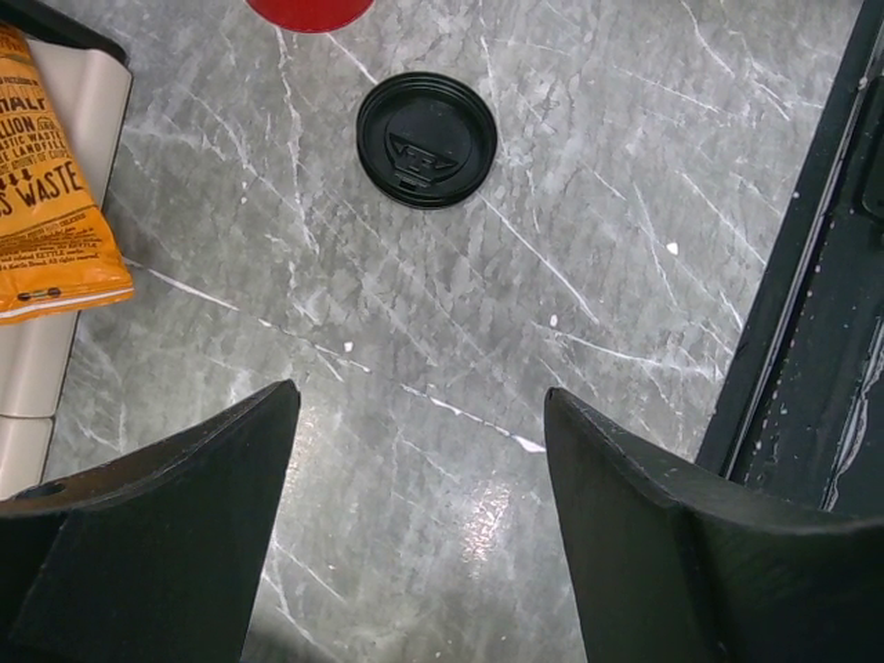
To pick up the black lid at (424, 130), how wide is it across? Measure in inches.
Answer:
3.6 in.
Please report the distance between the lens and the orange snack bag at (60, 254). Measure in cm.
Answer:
28.8 cm.
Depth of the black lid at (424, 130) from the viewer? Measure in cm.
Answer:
36.3 cm.
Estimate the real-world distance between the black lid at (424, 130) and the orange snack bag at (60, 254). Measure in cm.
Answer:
22.9 cm.
